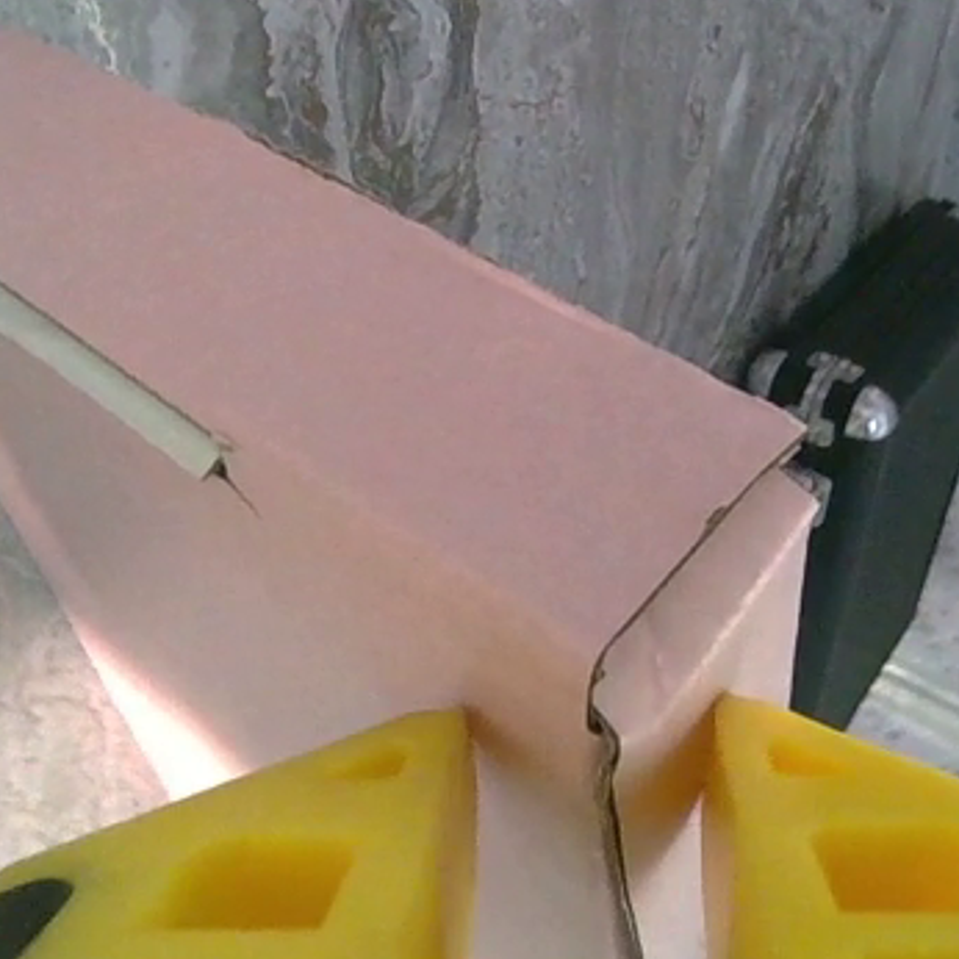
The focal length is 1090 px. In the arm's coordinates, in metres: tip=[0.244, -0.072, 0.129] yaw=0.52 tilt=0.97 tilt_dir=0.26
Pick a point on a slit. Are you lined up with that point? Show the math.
Slit: at (78, 358)
Spot straight below the gripper: (351, 625)
Gap right in the image ~ -0.002 m
Gap up in the image ~ 0.020 m
Image right, in the arm's axes = (cos(yaw), sin(yaw)) = (cos(0.52), sin(0.52)) = (0.868, 0.497)
Image up, in the arm's axes = (-sin(yaw), cos(yaw)) = (-0.497, 0.868)
Move = gap right * image right + gap up * image up = -0.002 * (0.868, 0.497) + 0.020 * (-0.497, 0.868) = (-0.012, 0.016) m
Target = tip + move = (0.244, -0.072) + (-0.012, 0.016) = (0.232, -0.056) m
Distance to move = sqrt((-0.012)**2 + 0.016**2) = 0.02000 m
Lined up (within 0.02 m)? 0.02000 >= 0.02, so no
